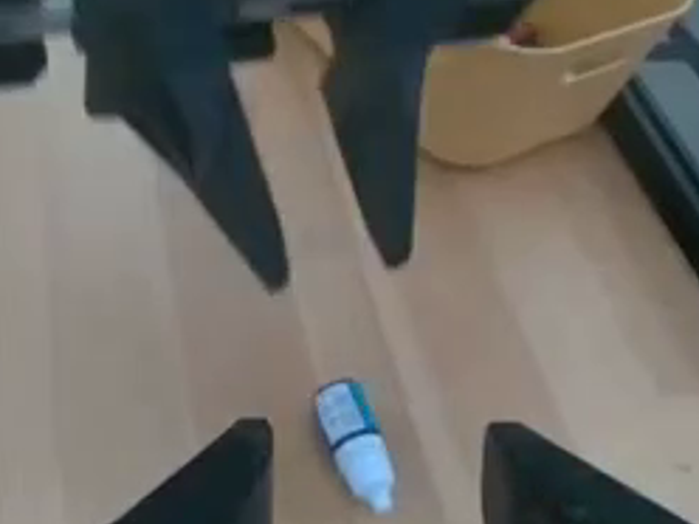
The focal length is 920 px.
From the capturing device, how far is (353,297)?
0.38 m

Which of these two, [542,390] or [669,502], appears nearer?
[669,502]

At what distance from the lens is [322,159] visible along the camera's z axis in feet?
1.41

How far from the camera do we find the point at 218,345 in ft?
1.13

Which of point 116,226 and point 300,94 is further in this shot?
point 300,94

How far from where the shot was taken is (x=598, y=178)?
463 millimetres

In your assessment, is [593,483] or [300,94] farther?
[300,94]

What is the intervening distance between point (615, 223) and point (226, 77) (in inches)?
10.14

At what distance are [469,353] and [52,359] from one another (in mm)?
162

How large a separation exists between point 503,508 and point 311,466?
0.23 m

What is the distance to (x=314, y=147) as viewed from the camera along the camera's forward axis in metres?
0.43

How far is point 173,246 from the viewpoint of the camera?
0.37 metres

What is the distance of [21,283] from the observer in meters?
0.34

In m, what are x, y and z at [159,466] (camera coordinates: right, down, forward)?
(-0.065, 0.070, 0.304)

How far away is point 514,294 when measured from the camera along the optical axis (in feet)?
1.30

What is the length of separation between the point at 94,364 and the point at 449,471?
0.13 metres

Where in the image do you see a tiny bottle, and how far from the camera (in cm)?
(353, 440), 31.1 cm

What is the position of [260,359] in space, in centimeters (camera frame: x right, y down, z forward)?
(-3.4, 3.7, 34.3)
